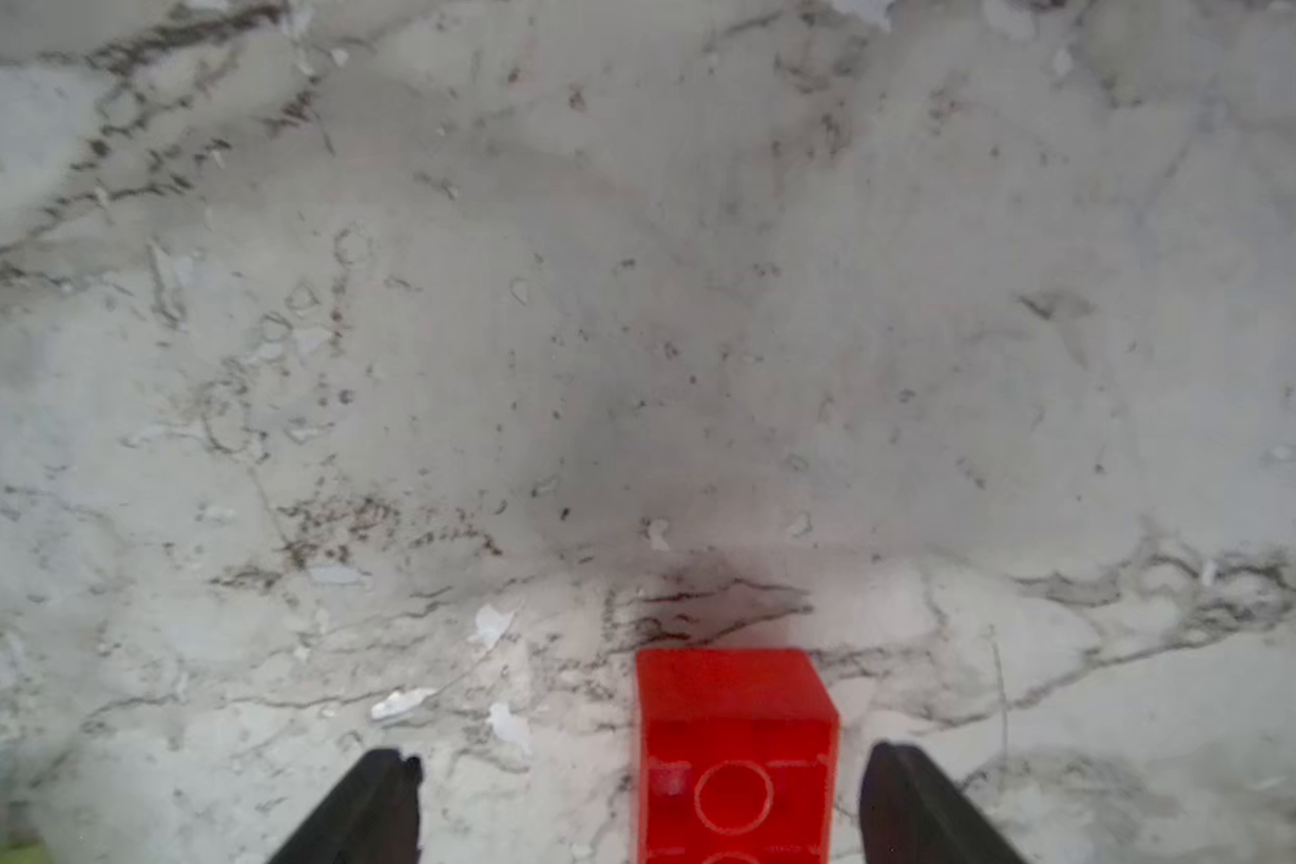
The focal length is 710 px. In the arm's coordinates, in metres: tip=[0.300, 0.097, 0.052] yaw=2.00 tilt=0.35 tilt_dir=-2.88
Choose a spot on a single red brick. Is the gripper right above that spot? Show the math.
Single red brick: pixel (732, 818)
Going straight down, the gripper lands at: (615, 665)
Error right in the picture ≈ 0.018 m
Error up in the picture ≈ -0.017 m
Picture right, in the arm's axes = (cos(yaw), sin(yaw)) = (cos(2.00), sin(2.00)) = (-0.416, 0.909)
Picture up, in the arm's axes = (-sin(yaw), cos(yaw)) = (-0.909, -0.416)
Move = error right × picture right + error up × picture up = 0.018 × (-0.416, 0.909) + (-0.017) × (-0.909, -0.416) = (0.008, 0.023) m
New position = tip + move = (0.300, 0.097) + (0.008, 0.023) = (0.308, 0.120) m
Distance to move = √(0.008² + 0.023²) = 0.024 m
Lined up (within 0.02 m)? 0.024 ≥ 0.02, so no
